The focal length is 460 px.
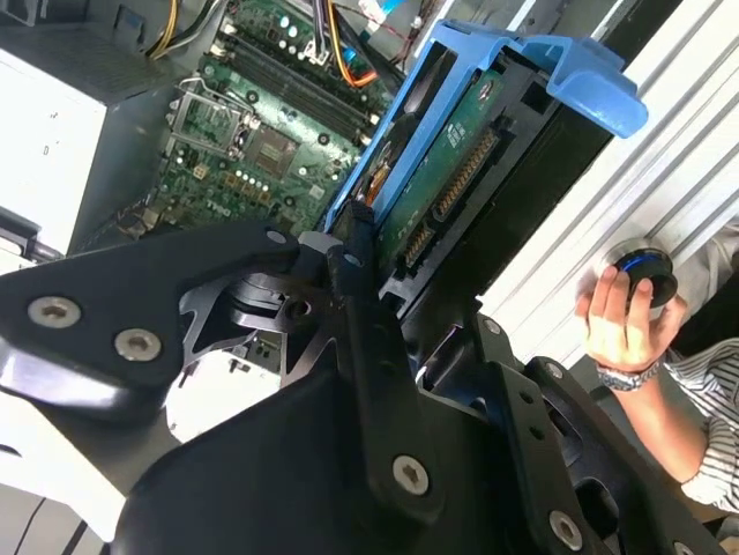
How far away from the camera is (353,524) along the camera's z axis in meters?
0.06

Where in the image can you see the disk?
[462, 150]

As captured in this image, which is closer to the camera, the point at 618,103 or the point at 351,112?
the point at 618,103

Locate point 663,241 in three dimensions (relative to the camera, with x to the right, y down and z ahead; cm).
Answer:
(32.4, -3.7, 49.7)

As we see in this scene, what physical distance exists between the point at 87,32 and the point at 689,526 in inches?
18.46

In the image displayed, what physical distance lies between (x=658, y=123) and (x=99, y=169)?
492 mm

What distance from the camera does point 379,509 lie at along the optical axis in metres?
0.06

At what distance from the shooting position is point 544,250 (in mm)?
512

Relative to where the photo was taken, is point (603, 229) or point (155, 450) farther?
point (603, 229)

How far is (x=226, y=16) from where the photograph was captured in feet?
1.27

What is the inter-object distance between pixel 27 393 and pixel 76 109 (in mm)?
299

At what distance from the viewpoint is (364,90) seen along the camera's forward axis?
16.16 inches

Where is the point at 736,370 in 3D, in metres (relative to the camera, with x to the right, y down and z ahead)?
(0.592, 0.153, 0.726)

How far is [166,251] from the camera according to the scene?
8.8cm

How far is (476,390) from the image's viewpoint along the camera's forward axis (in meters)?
0.11

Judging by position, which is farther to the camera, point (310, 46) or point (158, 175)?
point (158, 175)

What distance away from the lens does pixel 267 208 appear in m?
0.48

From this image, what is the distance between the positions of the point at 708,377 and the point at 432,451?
3.069 feet
